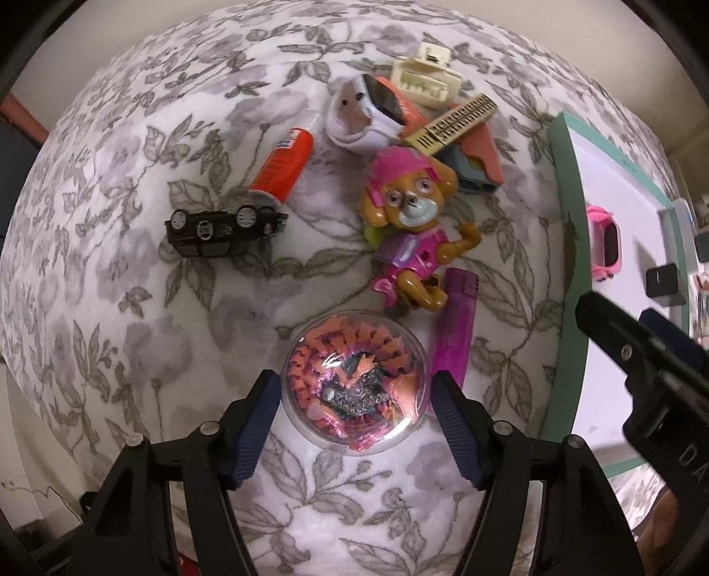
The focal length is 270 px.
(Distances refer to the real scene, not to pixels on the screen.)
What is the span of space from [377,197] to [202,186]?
130 mm

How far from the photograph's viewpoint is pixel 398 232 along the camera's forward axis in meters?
0.125

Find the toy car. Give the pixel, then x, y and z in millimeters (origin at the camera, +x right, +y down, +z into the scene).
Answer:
(222,226), at (-68, -40, 125)

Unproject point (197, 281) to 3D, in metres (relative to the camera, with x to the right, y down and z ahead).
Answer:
(-0.098, -0.015, 0.151)

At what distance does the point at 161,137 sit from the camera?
165 mm

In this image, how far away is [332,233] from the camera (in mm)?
154

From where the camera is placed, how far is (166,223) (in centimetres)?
12.3

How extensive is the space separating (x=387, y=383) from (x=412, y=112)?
165 millimetres

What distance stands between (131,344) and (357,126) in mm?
213

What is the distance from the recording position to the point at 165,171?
6.34 inches

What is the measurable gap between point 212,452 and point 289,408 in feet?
0.201

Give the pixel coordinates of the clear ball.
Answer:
[356,382]

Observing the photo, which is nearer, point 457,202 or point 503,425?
point 503,425

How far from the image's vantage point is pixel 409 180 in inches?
4.28

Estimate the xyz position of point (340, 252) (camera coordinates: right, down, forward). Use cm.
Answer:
(-0.7, -3.0, 15.3)

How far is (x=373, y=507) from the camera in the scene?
0.135m

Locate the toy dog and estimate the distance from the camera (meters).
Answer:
(410, 222), 0.115 meters

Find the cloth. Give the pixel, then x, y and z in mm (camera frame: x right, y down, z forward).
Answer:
(133,310), at (-157, 4, 149)

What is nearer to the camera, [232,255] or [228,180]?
[232,255]

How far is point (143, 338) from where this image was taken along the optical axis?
5.76 inches

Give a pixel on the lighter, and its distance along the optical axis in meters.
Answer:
(454, 330), 0.139 meters

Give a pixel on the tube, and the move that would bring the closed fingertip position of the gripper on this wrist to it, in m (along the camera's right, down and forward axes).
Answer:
[284,166], offset (-0.039, -0.114, 0.009)

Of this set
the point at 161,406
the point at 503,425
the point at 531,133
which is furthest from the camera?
the point at 531,133
